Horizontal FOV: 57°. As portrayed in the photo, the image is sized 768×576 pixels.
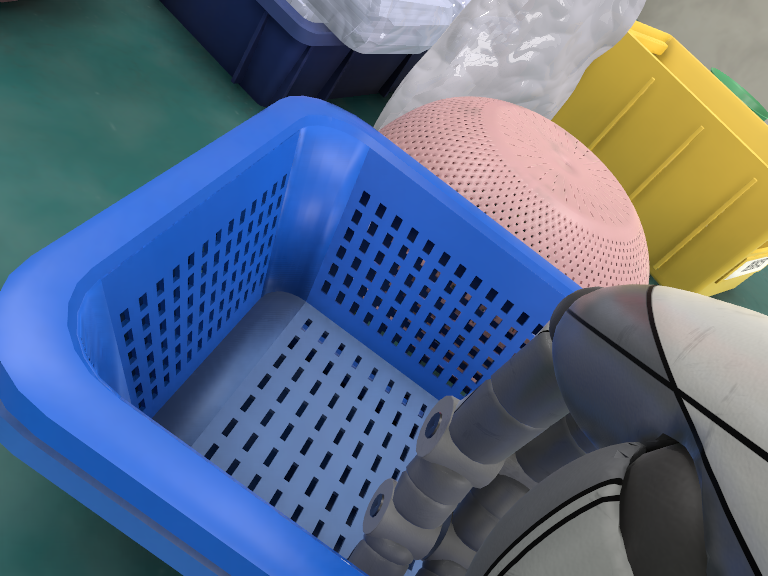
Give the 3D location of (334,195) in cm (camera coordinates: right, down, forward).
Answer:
(-2.0, -3.8, 28.8)

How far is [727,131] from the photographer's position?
0.544m

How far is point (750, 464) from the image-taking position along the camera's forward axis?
0.070 meters

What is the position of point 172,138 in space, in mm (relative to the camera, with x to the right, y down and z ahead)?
(-112, -79, 372)

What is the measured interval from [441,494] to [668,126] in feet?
1.622

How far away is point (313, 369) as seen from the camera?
10.92 inches

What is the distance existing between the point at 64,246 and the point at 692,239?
52.2cm

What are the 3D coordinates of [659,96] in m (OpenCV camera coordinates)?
(0.226, -0.157, 0.577)

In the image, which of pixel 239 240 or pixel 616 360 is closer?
pixel 616 360

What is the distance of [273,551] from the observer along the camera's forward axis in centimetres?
14.2

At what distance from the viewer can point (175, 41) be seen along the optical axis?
43.8 centimetres

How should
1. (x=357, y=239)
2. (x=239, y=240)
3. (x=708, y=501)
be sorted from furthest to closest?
(x=357, y=239)
(x=239, y=240)
(x=708, y=501)

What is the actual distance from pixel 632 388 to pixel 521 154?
0.290 metres

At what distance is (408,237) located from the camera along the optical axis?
309 millimetres

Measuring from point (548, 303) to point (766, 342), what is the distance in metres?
0.205

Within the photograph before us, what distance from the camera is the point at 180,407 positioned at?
0.766 feet

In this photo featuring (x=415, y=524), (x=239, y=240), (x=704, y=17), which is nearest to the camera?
(x=415, y=524)

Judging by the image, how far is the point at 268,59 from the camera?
1.387ft

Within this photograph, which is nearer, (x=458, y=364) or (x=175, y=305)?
(x=175, y=305)

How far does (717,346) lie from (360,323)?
0.717ft

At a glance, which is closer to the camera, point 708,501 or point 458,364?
point 708,501

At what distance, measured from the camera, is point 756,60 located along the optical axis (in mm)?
2290

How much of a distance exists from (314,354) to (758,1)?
2.514 m
